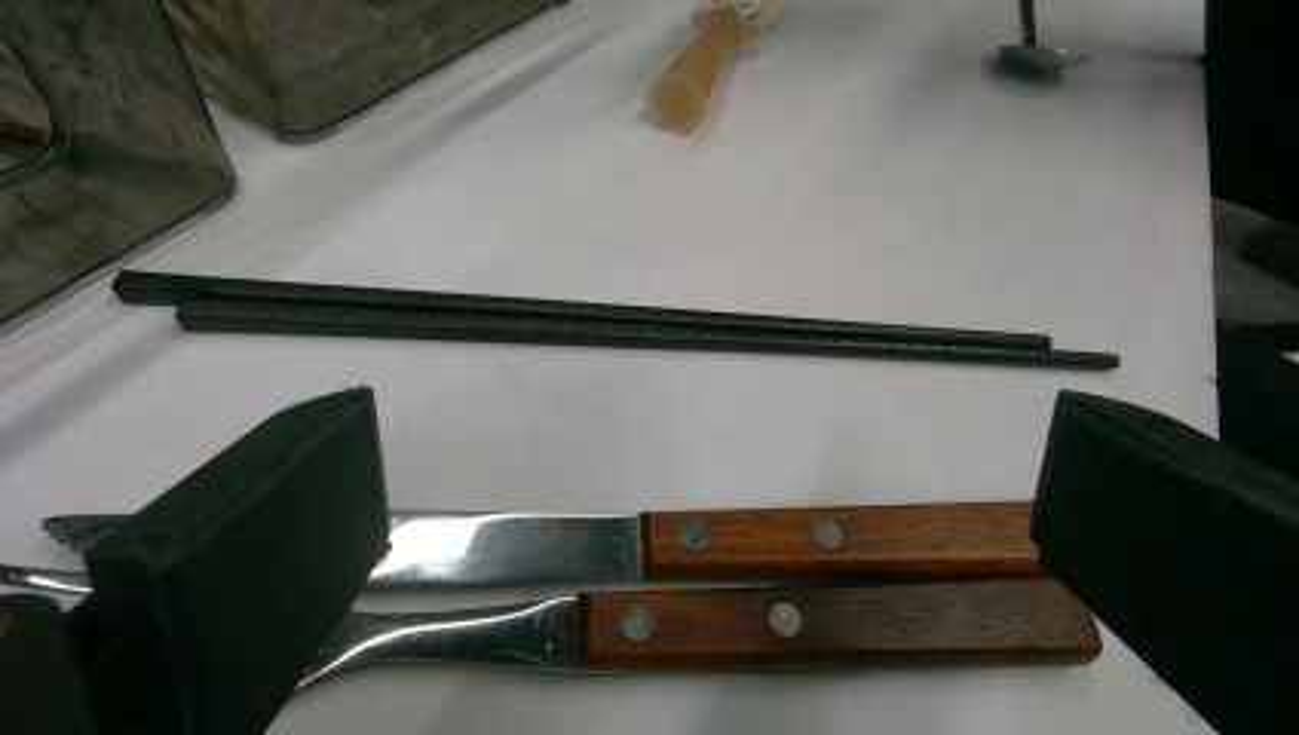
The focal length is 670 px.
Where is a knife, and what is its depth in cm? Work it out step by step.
Location: (945, 540)
Edges: (706, 513), (707, 581)
Size in the image = sqrt((707 - 706)^2 + (581 - 513)^2) = 68 px
Real size: about 1.3 cm
Depth = focal length * real size / size in the image = 670 * 1.3 / 68 = 12.8 cm
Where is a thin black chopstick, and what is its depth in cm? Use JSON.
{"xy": [163, 289], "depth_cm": 15.8}
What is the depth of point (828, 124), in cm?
24.8
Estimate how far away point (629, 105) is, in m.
0.24
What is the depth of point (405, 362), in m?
0.16
